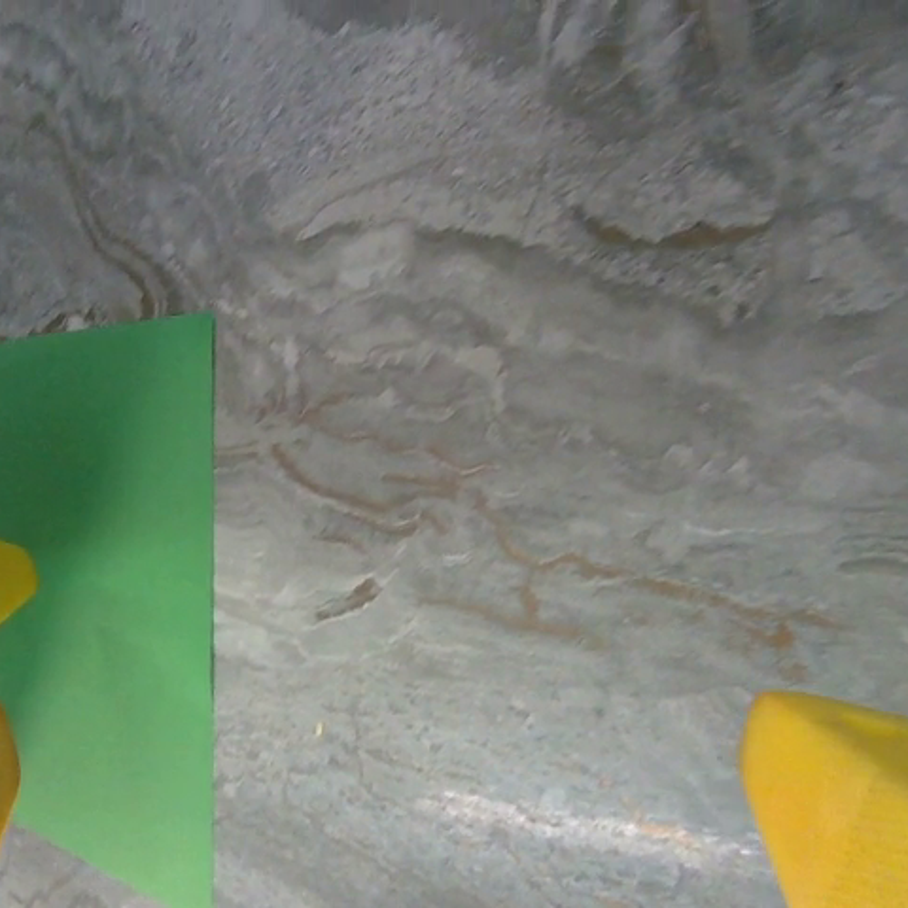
Q: How far does the sheet at pixel (86, 568) sit to either side of the jaws in centimetres?
A: 10 left
Q: How far ahead of the fingertips, along the approach axis, is the sheet at pixel (86, 568) in centimetres? Leave out the unit.
A: 16
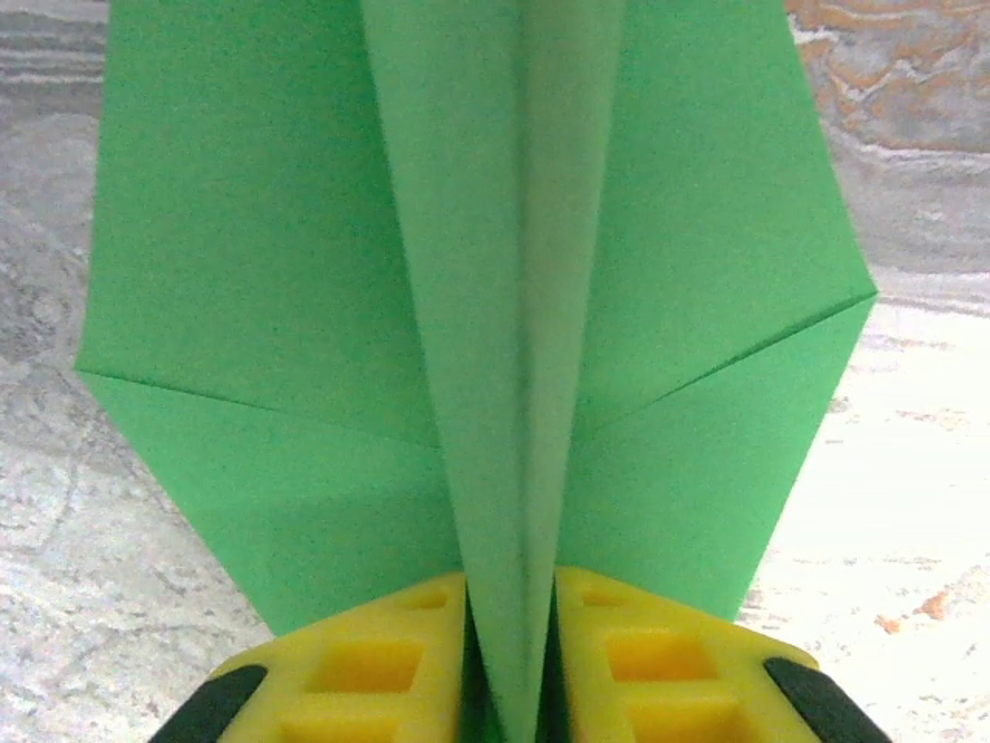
Q: How far does the pointed paper plane at pixel (279, 279) sit to either side of the jaws in centimetres?
A: 3 left
